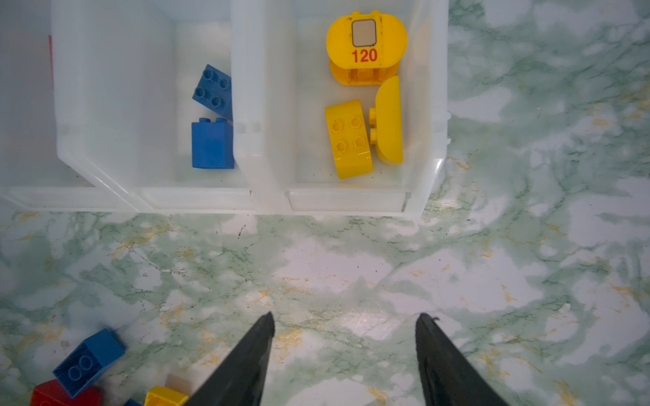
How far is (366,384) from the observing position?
0.731 feet

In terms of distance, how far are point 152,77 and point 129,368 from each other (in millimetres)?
277

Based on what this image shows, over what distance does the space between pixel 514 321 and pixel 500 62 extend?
0.223 metres

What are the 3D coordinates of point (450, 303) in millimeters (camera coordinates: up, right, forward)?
(-94, 101, 215)

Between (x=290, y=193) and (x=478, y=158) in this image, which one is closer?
(x=290, y=193)

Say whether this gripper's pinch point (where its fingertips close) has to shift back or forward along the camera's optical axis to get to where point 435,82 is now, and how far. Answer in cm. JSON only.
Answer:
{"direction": "forward", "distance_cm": 4.0}

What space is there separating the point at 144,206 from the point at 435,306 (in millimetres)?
272

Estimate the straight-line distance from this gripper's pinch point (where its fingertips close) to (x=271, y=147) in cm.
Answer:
10.9

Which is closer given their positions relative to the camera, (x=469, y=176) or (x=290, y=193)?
(x=290, y=193)

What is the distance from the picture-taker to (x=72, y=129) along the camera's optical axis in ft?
0.491

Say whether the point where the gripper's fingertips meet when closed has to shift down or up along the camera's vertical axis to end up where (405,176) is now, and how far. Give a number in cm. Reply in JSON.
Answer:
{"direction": "up", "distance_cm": 6.8}

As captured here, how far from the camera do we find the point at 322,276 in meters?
0.222

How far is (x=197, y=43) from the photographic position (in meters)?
0.219

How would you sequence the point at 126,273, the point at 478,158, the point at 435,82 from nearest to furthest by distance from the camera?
the point at 435,82 < the point at 478,158 < the point at 126,273

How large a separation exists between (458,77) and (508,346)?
23.8 centimetres

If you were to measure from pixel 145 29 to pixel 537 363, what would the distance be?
44.9 cm

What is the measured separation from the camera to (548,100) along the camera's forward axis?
0.203 metres

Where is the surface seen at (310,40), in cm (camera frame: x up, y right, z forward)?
(13.8, -3.0, 21.3)

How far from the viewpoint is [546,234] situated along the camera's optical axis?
20.7 cm

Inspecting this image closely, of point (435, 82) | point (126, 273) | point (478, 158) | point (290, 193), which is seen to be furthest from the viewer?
point (126, 273)

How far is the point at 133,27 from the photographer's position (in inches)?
7.31

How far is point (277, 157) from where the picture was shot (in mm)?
163

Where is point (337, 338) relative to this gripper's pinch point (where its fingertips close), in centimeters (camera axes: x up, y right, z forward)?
(-7.9, -0.4, 12.9)

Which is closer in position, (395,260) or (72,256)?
(395,260)

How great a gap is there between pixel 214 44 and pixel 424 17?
193mm

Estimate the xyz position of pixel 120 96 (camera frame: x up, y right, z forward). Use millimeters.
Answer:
(73, -171, 176)

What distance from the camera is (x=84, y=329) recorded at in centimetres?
24.2
